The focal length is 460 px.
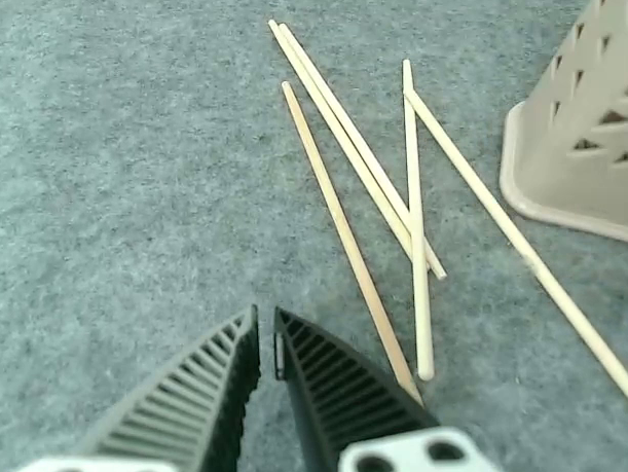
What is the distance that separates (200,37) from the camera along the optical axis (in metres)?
0.290

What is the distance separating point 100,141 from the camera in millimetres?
241

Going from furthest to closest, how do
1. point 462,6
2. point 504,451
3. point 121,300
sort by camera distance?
point 462,6 → point 121,300 → point 504,451

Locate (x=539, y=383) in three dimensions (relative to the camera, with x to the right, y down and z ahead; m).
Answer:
(0.087, 0.057, 0.180)

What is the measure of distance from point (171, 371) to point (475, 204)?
0.568 ft

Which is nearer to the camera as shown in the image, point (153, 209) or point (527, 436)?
point (527, 436)

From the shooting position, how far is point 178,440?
82 millimetres

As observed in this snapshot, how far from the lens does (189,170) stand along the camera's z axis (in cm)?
23.2

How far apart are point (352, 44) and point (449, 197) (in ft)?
0.416

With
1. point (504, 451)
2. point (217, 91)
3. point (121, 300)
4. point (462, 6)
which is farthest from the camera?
point (462, 6)

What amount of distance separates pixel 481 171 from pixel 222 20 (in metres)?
0.190

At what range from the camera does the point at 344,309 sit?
194mm

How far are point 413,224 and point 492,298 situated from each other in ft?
0.151

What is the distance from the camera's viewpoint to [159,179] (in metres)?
0.229

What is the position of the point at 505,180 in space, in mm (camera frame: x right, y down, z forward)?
(95, -28, 233)

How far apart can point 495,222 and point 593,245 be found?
1.74 inches

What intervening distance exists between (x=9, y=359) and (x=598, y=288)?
0.799 feet

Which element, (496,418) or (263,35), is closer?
(496,418)

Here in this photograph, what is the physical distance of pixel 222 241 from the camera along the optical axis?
8.27 inches

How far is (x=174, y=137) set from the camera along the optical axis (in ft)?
0.801

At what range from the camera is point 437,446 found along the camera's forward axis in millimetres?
77

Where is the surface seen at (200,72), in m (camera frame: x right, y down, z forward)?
(-0.066, -0.096, 0.273)

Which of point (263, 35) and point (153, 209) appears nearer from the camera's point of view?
point (153, 209)
